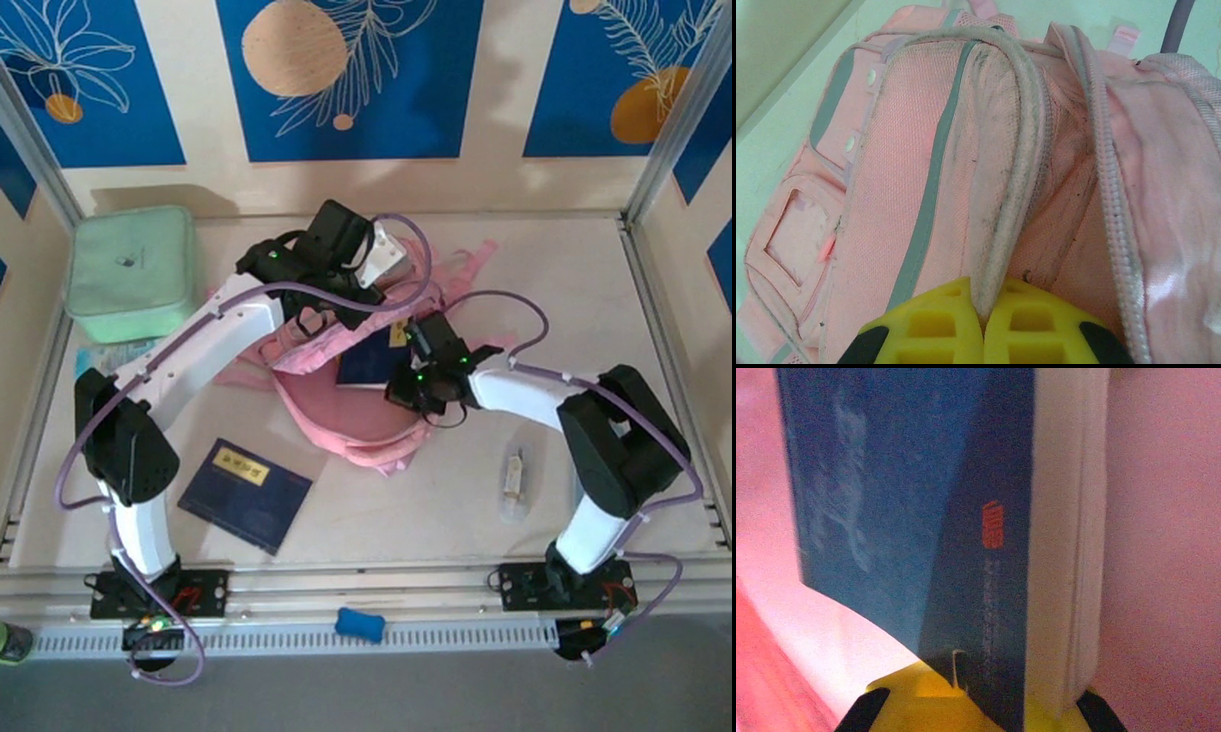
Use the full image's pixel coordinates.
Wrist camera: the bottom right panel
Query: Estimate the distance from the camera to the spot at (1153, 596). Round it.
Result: That's 4 in.
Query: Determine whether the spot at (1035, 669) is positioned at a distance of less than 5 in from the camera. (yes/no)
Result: Yes
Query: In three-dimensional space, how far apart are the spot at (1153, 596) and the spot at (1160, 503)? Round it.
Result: It's about 1 in.
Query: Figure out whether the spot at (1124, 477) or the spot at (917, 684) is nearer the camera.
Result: The spot at (917, 684) is the nearer one.
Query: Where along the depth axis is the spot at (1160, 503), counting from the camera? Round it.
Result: The depth is 3 in.
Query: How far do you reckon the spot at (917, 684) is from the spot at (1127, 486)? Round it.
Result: That's roughly 3 in.
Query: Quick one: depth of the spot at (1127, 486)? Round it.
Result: The camera is 4 in from the spot at (1127, 486).
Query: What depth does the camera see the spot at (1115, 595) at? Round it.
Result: Roughly 4 in from the viewpoint.
